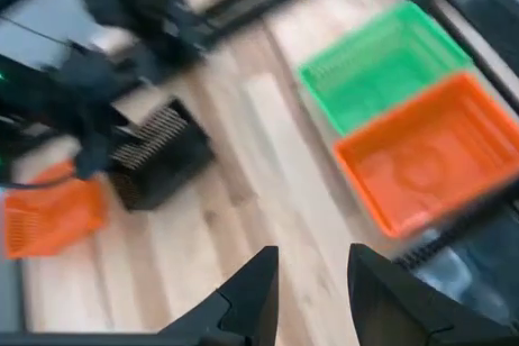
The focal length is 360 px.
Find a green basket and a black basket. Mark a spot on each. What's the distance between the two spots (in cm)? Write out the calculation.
Green basket: at (394, 56), depth ≈ 44.8 cm
Black basket: at (517, 260), depth ≈ 35.6 cm
Gap across the image ≈ 25.5 cm
Depth gap = 44.8 − 35.6 = 9.2 cm
Total distance = √(gap across the image² + depth gap²) = √(25.5² + 9.2²) = 27.1 cm
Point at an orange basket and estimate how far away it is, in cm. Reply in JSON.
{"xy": [53, 215], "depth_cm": 60.7}
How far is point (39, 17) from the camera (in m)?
0.83
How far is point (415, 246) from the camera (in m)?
0.36
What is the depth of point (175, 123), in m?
0.56
